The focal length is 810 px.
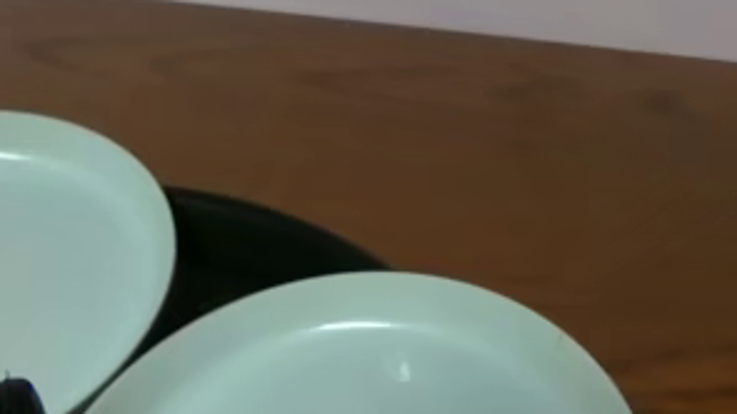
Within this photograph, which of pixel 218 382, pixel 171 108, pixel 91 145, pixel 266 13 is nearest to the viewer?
pixel 218 382

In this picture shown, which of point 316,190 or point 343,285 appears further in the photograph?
point 316,190

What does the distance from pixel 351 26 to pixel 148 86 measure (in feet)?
0.535

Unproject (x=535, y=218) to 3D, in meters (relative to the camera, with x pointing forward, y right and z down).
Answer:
(0.414, 0.087, 0.005)

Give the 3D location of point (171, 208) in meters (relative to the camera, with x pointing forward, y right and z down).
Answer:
(0.386, -0.091, 0.000)

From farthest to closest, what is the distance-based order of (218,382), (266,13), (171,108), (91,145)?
(266,13) → (171,108) → (91,145) → (218,382)

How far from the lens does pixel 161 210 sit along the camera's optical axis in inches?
13.82

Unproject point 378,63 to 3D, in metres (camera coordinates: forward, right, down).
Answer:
(0.557, 0.008, -0.100)

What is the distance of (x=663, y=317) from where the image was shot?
357mm

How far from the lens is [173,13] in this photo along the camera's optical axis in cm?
61.1

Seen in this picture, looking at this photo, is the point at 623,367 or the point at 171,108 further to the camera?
the point at 171,108

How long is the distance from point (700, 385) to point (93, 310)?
244 millimetres

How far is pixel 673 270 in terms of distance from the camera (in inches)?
15.08

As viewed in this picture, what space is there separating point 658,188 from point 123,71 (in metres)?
0.341

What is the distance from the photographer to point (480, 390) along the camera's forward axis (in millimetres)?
293

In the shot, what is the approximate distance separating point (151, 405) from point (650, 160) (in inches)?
12.23

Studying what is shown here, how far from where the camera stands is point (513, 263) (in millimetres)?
386

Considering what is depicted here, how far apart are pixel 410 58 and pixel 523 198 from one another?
0.575 ft

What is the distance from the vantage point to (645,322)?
0.354 m

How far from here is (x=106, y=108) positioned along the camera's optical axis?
0.491 meters

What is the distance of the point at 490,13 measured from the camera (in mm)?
586

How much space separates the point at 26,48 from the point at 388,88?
24.7cm
